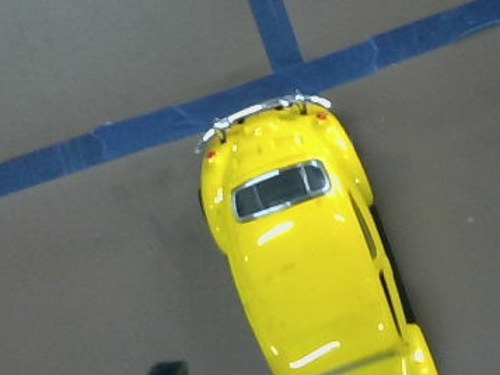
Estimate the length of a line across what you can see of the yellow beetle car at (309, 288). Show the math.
True size ≈ 4.2 cm
Endpoints: (245, 311), (390, 260)
Size in the image = √((390 − 245)² + (311 − 260)²) = 154 px
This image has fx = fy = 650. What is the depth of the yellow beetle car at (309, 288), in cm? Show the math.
Depth = focal length × true size ÷ size in the image = 650 × 4.2 ÷ 154 = 17.7 cm
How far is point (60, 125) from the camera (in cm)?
19.7
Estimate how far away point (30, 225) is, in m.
0.20
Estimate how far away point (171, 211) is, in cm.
20.0
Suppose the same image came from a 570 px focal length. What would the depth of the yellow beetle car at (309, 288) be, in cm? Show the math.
Depth = focal length × true size ÷ size in the image = 570 × 4.2 ÷ 154 = 15.5 cm
